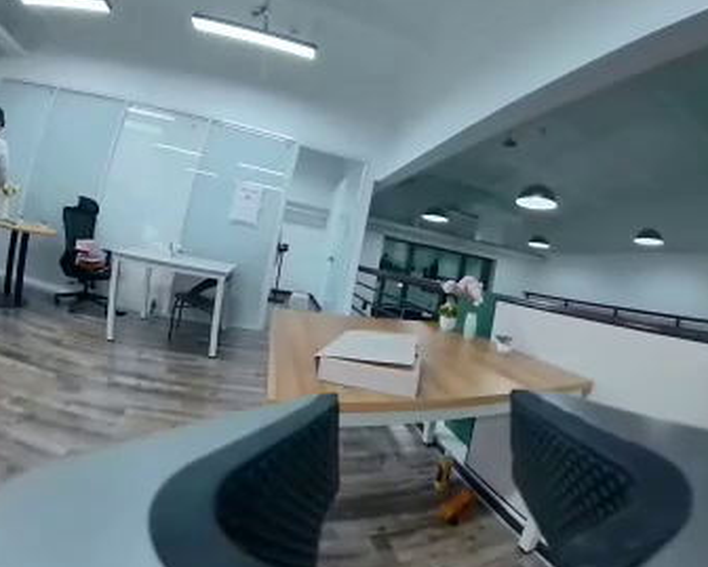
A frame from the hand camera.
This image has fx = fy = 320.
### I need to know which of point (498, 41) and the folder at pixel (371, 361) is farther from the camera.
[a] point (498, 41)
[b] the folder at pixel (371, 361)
a

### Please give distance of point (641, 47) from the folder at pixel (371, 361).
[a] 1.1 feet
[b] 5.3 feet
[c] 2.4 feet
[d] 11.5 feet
b

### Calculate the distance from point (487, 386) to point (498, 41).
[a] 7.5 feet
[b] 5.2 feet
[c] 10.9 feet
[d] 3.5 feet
a

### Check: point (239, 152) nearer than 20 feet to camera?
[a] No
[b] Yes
b

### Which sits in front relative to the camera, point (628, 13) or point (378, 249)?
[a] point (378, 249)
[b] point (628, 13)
b

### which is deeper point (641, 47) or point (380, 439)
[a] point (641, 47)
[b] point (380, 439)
b

